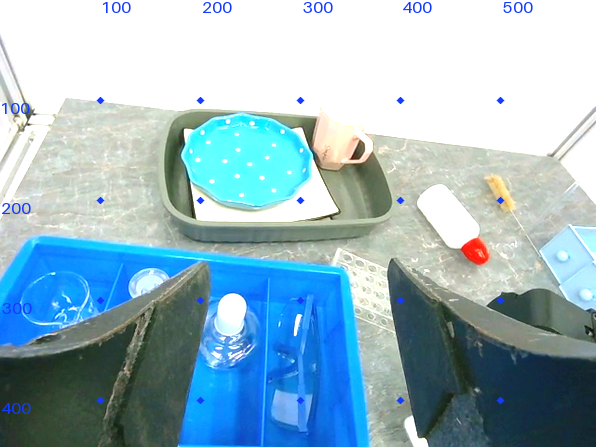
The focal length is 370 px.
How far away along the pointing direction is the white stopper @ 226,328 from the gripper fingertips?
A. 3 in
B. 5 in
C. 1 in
A.

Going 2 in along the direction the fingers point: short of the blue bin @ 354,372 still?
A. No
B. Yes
A.

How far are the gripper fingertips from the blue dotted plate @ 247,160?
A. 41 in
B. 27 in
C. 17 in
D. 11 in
C.

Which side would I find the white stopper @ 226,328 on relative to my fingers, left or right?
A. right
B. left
B.

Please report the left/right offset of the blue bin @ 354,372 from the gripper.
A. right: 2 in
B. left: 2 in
A.

